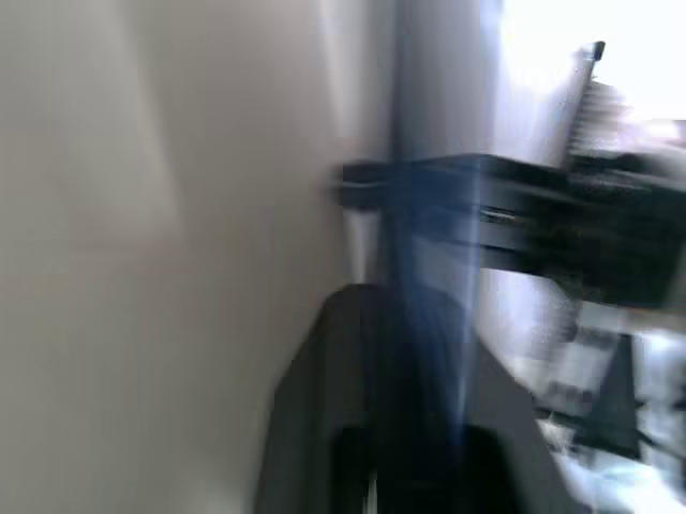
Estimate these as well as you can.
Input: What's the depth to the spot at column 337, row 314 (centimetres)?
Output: Approx. 7.3 centimeters
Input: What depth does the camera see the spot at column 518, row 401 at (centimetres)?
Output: Approx. 6.4 centimeters
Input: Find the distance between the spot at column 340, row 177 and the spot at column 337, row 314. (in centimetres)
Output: Approx. 3.9 centimeters
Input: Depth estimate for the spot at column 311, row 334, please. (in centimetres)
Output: Approx. 7.0 centimeters
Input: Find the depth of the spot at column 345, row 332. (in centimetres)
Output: Approx. 7.0 centimeters
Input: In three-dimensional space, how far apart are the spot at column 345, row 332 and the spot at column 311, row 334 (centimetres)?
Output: Approx. 0.6 centimeters
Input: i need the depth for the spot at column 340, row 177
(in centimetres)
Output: Approx. 10.0 centimeters
